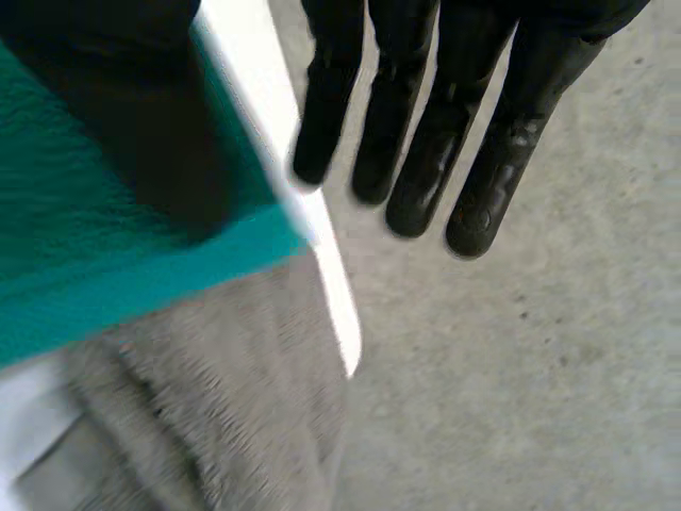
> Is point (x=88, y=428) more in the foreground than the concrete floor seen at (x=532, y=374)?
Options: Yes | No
Yes
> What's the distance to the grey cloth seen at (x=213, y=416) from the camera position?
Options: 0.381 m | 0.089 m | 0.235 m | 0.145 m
0.145 m
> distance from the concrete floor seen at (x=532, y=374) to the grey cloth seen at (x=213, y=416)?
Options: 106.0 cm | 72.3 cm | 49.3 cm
49.3 cm
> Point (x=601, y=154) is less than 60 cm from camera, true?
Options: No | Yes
Yes
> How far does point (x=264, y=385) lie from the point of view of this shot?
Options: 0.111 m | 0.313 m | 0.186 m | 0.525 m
0.186 m
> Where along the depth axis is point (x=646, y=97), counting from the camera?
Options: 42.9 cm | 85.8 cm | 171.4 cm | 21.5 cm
42.9 cm
